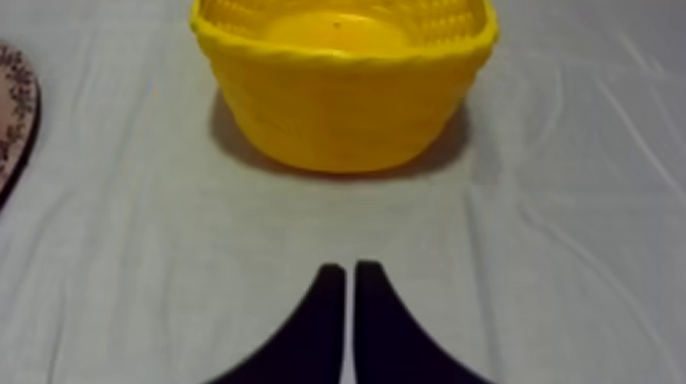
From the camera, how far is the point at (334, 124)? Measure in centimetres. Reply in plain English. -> The distance between the lens and the point at (334, 124) is 30.0 centimetres.
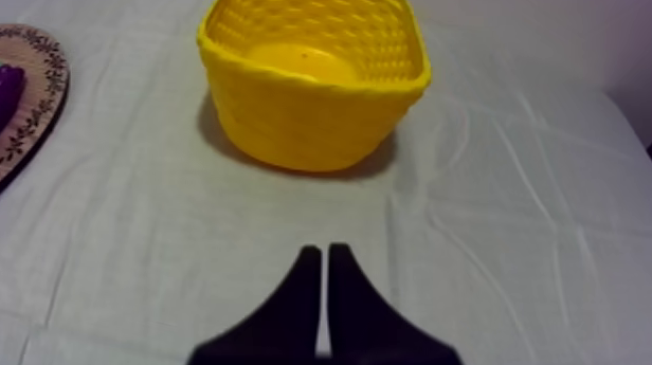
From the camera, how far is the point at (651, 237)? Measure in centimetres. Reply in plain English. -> The distance between the lens and the point at (651, 237) is 42.0 centimetres.
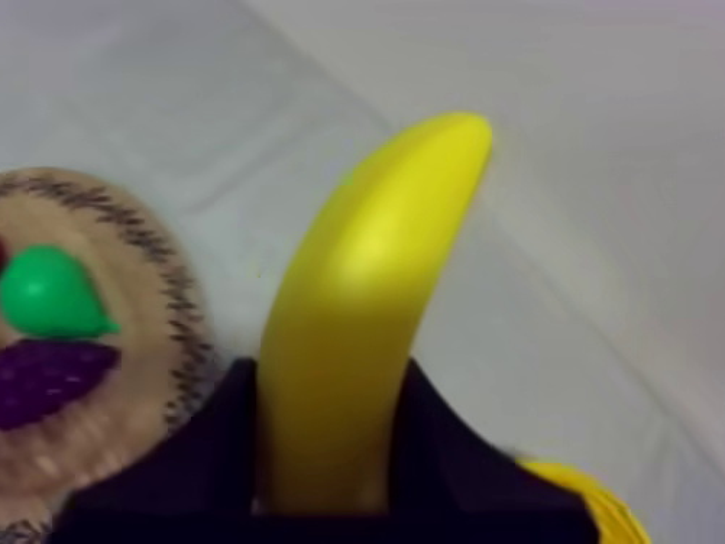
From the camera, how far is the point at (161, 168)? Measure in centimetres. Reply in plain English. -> The distance between the lens and the point at (161, 168) is 43.3 centimetres.
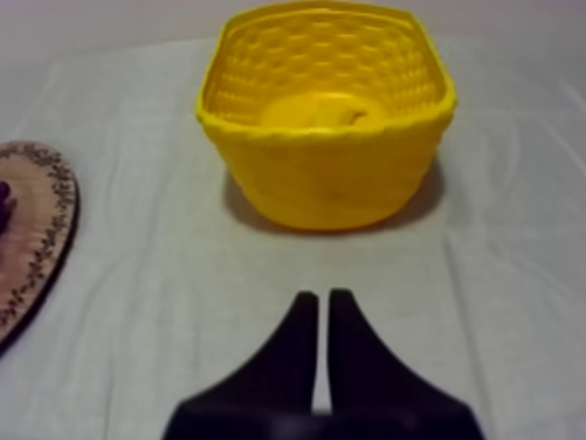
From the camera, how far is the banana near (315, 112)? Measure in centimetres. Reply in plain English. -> The distance between the lens and the banana near (315, 112) is 45.1 centimetres.
